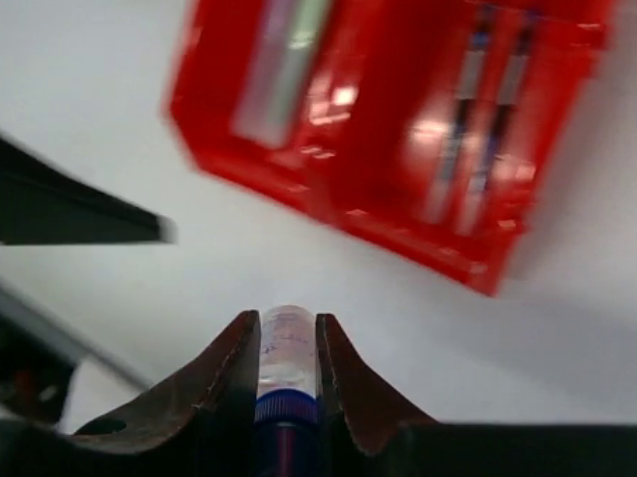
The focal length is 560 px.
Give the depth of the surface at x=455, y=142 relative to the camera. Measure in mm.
362 millimetres
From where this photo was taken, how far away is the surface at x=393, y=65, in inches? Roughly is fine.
13 inches
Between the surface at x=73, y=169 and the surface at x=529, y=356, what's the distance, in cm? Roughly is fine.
43 centimetres
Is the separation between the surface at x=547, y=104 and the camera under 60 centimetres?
Yes
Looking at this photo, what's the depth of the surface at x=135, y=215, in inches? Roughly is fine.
8 inches
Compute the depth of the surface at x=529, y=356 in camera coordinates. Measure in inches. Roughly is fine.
14 inches
